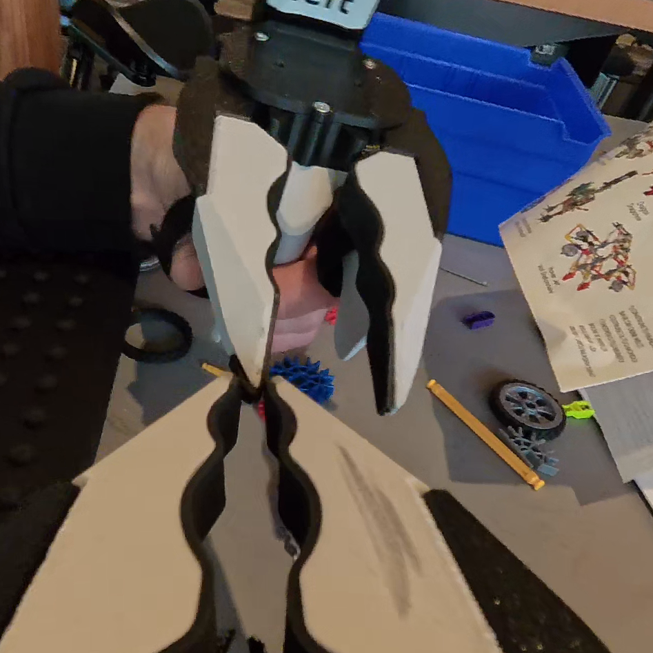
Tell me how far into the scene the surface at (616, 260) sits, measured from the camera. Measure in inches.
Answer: I'd say 11in.
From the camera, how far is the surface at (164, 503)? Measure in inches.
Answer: 3in, roughly.
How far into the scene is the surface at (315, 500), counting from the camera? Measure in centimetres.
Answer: About 9cm.
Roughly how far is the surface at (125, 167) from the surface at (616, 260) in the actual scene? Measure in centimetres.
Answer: I'd say 24cm.
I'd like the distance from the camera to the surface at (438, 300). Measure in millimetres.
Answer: The depth is 434mm.
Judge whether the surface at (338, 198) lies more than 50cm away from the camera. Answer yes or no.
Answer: No.
